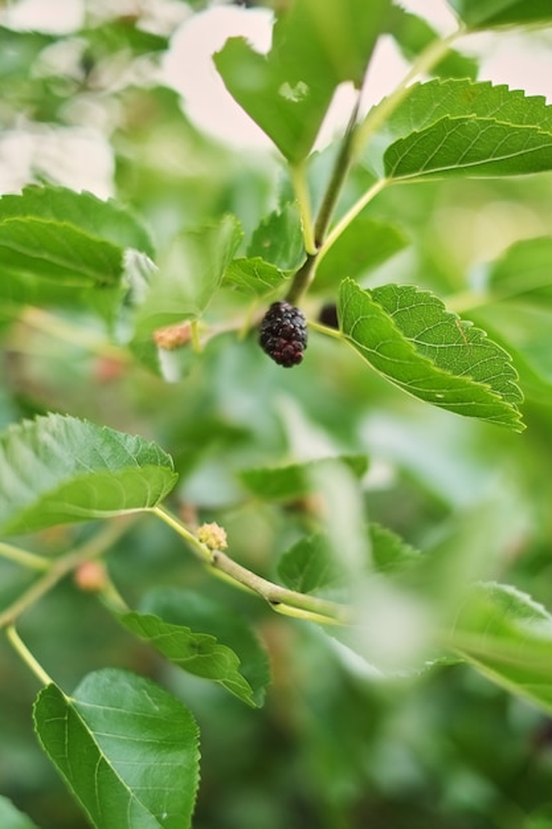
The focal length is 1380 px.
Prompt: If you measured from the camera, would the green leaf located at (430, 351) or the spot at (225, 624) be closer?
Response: green leaf located at (430, 351)

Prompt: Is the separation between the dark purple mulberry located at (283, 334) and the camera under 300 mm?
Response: no

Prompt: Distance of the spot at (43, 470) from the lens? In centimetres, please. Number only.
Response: 38

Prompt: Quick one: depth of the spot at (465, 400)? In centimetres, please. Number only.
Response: 39

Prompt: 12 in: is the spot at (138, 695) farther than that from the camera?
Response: yes

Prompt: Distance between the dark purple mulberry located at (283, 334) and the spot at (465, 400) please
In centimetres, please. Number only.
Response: 6

